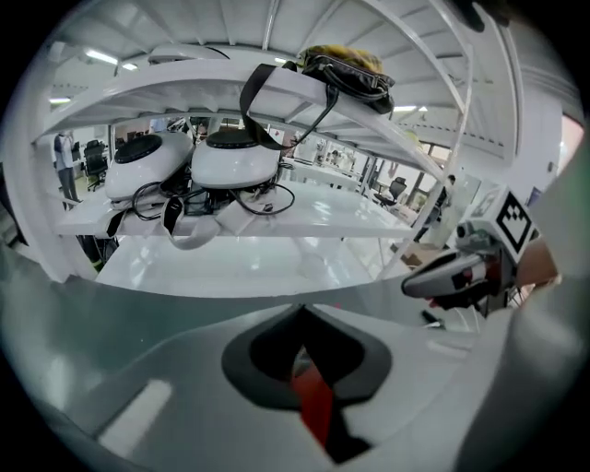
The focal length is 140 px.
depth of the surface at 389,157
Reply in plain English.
Maybe 775 mm.
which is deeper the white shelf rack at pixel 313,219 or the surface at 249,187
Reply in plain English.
Looks like the white shelf rack at pixel 313,219.
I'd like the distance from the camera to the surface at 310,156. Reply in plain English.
1426 mm.
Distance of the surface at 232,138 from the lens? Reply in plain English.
The camera is 325 mm from the surface at 232,138.
